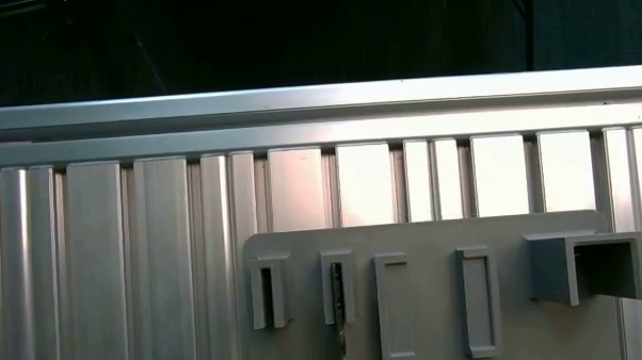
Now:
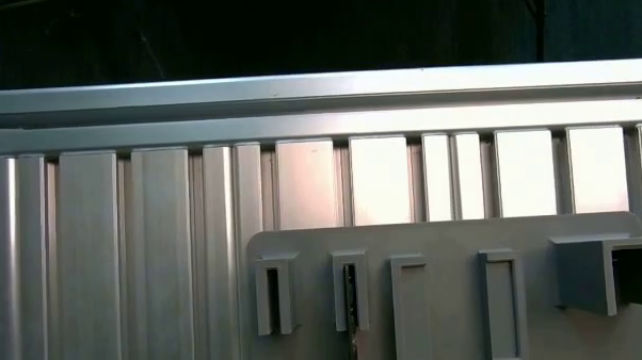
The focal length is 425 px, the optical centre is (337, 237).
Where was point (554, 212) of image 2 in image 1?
[526, 211]
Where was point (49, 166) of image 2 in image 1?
[57, 176]
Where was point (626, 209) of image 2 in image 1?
[593, 207]
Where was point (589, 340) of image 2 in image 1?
[560, 329]
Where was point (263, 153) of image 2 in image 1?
[257, 161]
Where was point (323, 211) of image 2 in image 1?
[313, 214]
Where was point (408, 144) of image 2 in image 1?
[391, 150]
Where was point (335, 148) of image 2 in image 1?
[323, 155]
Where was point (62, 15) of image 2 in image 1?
[58, 21]
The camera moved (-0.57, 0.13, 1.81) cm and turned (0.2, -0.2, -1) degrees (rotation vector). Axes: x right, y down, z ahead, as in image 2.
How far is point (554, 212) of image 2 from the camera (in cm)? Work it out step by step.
Match in image 1: (526, 211)
Lens distortion: small
Without the rotation = (526, 211) rotated by (-0.2, 0.2, 1) degrees = (528, 216)
Parallax in x = 528 - 554 = -26 px
Pixels from centre = 528 - 337 = 191 px
Depth = (focal length · move right - pixels from centre · move ahead) / parallax = (425 · (-0.57) - 191 · 1.81) / (-26) = (-242.25 - 345.71) / (-26) = -587.96 / (-26) = 22.6 cm
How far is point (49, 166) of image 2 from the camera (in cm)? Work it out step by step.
Match in image 1: (57, 176)
Lens distortion: small
Without the rotation = (57, 176) rotated by (-0.2, 0.2, 1) degrees = (60, 173)
Parallax in x = 60 - 49 = 11 px
Pixels from centre = 60 - 337 = -277 px
Depth = (focal length · move right - pixels from centre · move ahead) / parallax = (425 · (-0.57) - (-277) · 1.81) / 11 = (-242.25 - (-501.37)) / 11 = 259.12 / 11 = 23.6 cm
